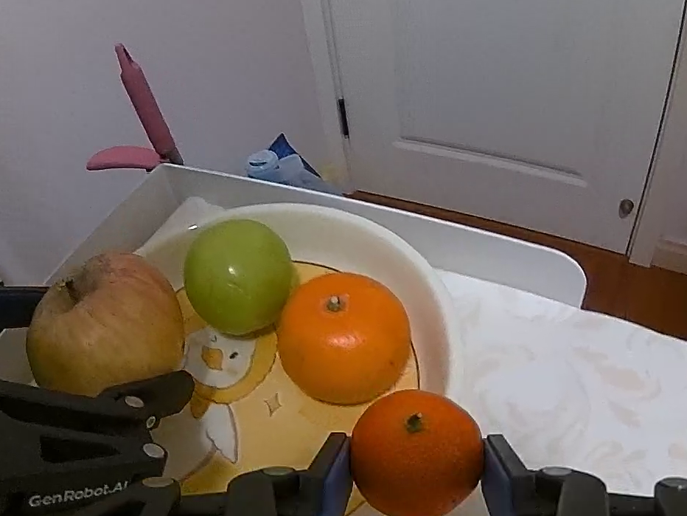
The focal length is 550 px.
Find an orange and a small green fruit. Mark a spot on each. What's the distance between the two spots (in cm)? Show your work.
Orange: pixel (341, 327), depth ≈ 21.9 cm
Small green fruit: pixel (239, 270), depth ≈ 24.0 cm
Difference across the image ≈ 5.5 cm
Depth difference = 24.0 − 21.9 = 2.1 cm
Distance = √(difference across the image² + depth difference²) = √(5.5² + 2.1²) = 5.9 cm
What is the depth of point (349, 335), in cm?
21.8
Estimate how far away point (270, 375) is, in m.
0.256
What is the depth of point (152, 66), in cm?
78.6
